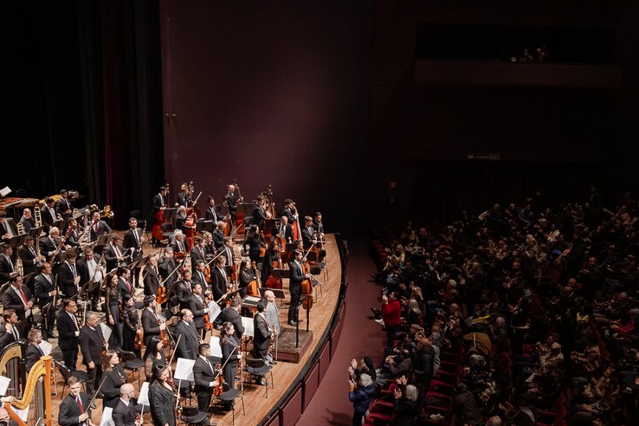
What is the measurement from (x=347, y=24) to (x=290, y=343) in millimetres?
11584

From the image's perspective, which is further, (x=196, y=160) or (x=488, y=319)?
(x=196, y=160)

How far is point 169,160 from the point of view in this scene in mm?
21502

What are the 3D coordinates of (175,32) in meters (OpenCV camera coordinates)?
(-3.92, -4.88, 21.08)

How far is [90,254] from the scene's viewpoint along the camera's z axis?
495 inches

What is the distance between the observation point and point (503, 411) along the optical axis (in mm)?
9131

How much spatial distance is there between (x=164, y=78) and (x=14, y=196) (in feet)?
16.8

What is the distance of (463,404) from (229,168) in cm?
1358

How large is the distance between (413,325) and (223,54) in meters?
11.9

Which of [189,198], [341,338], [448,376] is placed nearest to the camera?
[448,376]

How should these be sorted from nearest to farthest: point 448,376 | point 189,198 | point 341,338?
point 448,376
point 341,338
point 189,198

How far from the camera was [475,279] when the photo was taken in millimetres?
14231

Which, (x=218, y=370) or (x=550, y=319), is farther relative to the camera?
(x=550, y=319)

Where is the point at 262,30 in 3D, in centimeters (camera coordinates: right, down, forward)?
(-156, -496, 2128)

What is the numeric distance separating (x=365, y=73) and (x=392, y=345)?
1090cm

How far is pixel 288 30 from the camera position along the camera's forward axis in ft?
69.7

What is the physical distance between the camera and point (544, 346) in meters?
10.9

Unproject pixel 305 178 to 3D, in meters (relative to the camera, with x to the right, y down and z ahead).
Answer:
(-0.41, -0.96, 21.99)

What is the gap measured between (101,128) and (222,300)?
10594 millimetres

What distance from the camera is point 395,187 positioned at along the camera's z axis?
22226 millimetres

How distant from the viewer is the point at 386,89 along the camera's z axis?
2168 centimetres

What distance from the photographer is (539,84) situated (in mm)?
20776

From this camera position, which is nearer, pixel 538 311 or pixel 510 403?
pixel 510 403
